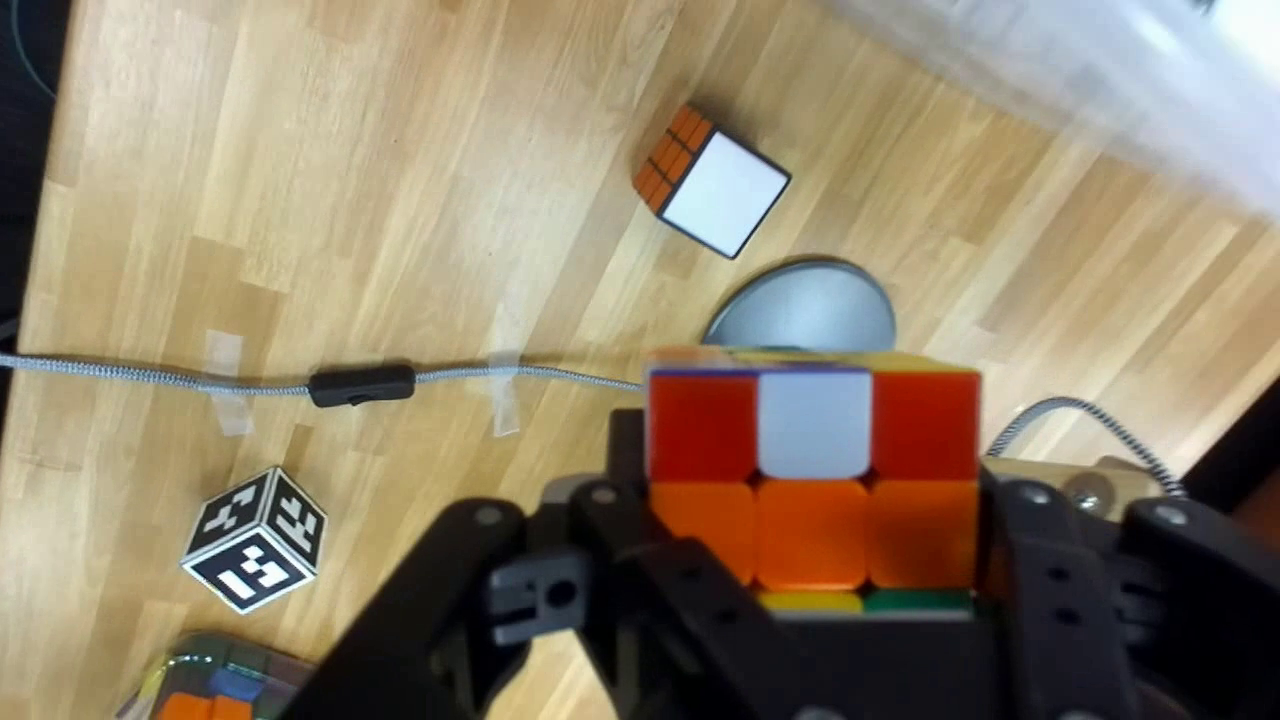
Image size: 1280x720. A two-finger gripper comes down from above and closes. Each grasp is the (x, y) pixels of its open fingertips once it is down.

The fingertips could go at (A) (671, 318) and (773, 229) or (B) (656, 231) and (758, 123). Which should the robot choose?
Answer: B

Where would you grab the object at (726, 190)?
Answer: [[630, 198], [782, 157]]

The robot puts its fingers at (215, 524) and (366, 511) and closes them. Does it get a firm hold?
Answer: No

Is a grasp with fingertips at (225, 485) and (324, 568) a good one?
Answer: Yes

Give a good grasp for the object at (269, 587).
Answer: [[188, 507], [323, 565]]

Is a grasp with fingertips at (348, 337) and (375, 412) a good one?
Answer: Yes

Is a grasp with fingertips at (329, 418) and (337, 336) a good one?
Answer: Yes

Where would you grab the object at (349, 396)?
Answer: [[250, 367], [257, 407]]

